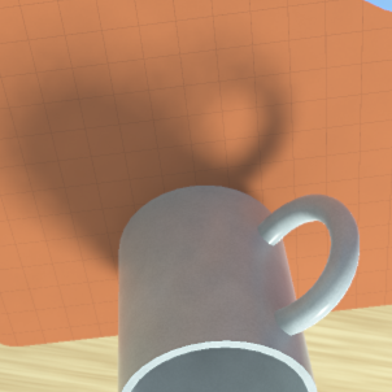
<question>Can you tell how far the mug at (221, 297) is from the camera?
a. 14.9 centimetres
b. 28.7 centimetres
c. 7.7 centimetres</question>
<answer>b</answer>
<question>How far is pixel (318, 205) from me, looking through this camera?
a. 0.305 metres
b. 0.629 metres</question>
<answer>a</answer>
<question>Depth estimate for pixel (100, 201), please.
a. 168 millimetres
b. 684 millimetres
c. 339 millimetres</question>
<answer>c</answer>
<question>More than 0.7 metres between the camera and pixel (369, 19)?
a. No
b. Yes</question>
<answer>a</answer>
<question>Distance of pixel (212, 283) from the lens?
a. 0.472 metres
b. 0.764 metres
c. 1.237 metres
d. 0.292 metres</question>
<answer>d</answer>
